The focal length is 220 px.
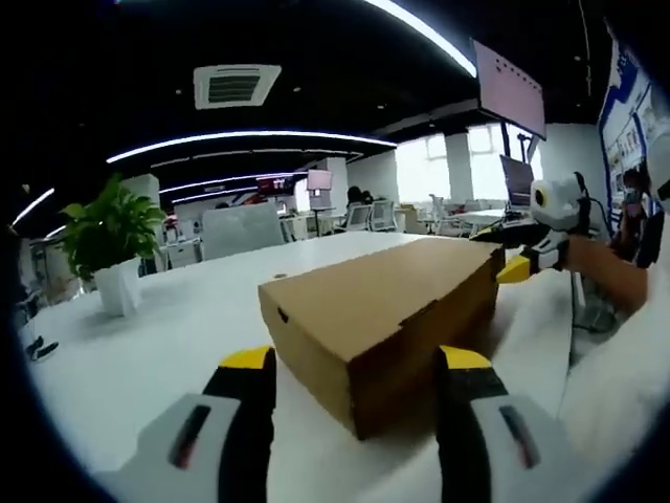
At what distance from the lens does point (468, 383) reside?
69 mm

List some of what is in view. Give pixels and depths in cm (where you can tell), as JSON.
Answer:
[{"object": "potted green plant", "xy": [110, 236]}, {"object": "white table", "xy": [157, 346]}, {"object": "brown cardboard shoe box", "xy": [377, 309], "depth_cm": 14.7}]

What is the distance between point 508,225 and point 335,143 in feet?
18.766

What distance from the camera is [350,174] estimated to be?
6918mm

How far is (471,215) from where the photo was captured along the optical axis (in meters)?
2.062

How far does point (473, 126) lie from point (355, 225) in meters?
3.670

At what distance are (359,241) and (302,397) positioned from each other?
0.846 metres

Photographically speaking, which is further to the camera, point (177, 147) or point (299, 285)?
point (177, 147)

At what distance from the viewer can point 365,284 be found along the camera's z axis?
192 mm

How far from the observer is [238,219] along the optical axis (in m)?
1.066

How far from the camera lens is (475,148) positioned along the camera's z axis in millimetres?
4005

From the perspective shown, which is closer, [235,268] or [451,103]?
[235,268]

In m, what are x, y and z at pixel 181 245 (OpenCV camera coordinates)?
(-2.243, -0.111, 2.280)

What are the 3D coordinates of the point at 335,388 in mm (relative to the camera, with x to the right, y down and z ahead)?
(-10, 85, 121)

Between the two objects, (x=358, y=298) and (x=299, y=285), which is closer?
(x=358, y=298)

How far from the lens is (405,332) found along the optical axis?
12.6 centimetres

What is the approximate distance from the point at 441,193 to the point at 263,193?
158.20 inches

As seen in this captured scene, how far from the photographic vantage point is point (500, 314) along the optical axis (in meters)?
0.262
